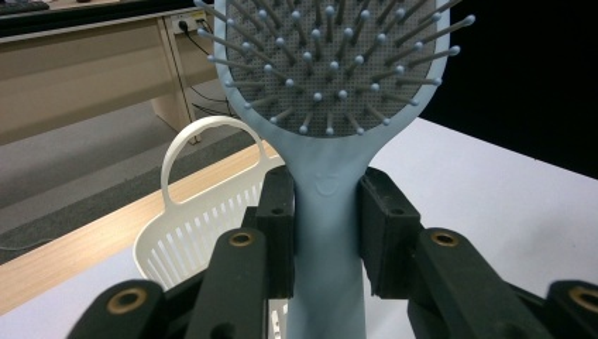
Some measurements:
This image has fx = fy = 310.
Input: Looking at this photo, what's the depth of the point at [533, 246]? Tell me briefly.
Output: 33 cm from the camera.
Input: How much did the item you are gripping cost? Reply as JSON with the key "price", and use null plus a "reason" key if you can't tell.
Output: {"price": null, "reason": "The photo doesn't show what the item cost."}
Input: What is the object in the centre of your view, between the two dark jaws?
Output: A light blue hairbrush
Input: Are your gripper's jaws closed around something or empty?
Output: Closed around something
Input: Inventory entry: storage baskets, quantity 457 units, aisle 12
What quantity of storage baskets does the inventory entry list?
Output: 457 units
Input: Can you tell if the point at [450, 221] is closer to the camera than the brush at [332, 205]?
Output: no
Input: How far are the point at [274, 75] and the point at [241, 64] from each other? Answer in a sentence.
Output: It's about 1 cm.
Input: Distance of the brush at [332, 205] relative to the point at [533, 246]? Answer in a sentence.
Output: That's roughly 34 cm.
